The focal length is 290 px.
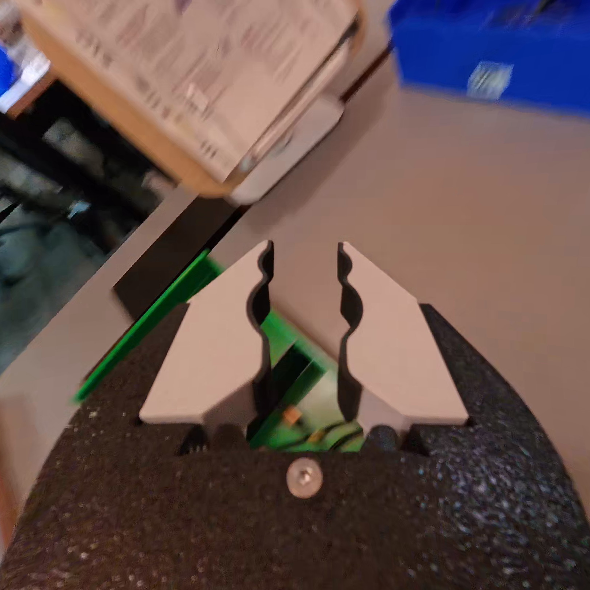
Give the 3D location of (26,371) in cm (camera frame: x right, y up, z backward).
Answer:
(-45.5, -12.7, -53.6)

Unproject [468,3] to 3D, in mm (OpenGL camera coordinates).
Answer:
(284, 476, -433)

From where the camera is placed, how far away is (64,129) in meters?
2.430

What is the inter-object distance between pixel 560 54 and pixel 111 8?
17.42 inches

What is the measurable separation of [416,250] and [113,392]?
0.340 metres

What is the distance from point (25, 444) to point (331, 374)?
1.606 feet

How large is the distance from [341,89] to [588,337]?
489 mm

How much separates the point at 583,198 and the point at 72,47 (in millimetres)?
525

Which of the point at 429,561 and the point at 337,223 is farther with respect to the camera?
the point at 337,223

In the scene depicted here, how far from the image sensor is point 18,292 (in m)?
1.956

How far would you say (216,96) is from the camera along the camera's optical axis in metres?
0.320

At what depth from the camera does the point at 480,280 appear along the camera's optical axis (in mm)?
307

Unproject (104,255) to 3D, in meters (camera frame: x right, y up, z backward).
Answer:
(-1.100, 0.241, -1.761)

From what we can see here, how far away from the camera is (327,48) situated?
348 millimetres

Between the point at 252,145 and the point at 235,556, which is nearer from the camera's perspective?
the point at 235,556

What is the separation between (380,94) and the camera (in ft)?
1.456

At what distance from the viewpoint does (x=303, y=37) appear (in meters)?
0.335

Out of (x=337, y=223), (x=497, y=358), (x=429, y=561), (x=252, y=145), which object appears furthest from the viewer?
(x=337, y=223)

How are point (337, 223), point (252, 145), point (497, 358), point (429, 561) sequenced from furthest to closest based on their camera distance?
point (337, 223) > point (252, 145) > point (497, 358) > point (429, 561)

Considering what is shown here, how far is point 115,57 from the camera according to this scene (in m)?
0.276

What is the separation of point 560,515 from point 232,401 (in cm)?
6.3

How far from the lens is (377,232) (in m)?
0.371
